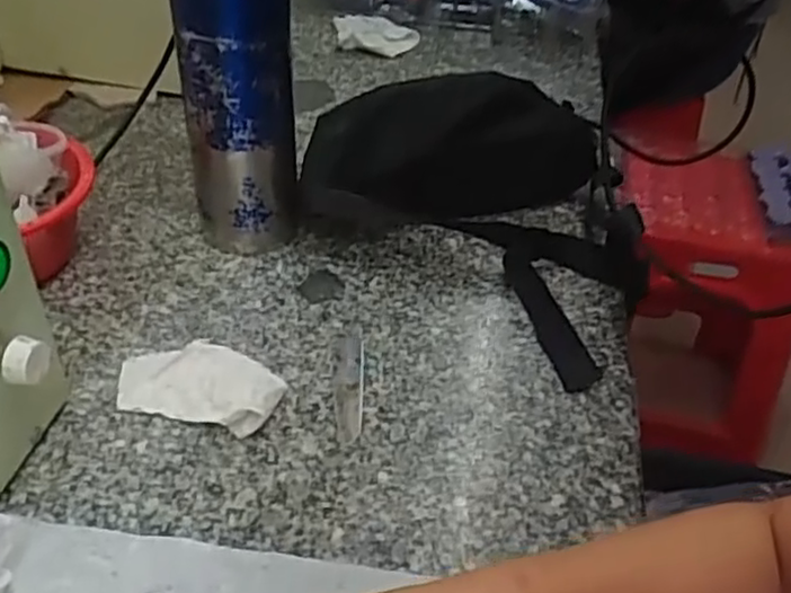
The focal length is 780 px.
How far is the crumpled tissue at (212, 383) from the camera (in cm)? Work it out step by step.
Edge pixels: (122, 364), (280, 400)
Actual size: about 10.6 cm
Apparent size = sqrt((280 - 122)^2 + (400 - 364)^2) = 162 px
Depth = focal length * actual size / apparent size = 780 * 10.6 / 162 = 51.0 cm
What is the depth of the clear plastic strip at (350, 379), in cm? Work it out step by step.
Edge pixels: (349, 329), (347, 444)
Actual size: about 7.7 cm
Apparent size = sqrt((349 - 347)^2 + (444 - 329)^2) = 115 px
Depth = focal length * actual size / apparent size = 780 * 7.7 / 115 = 52.2 cm
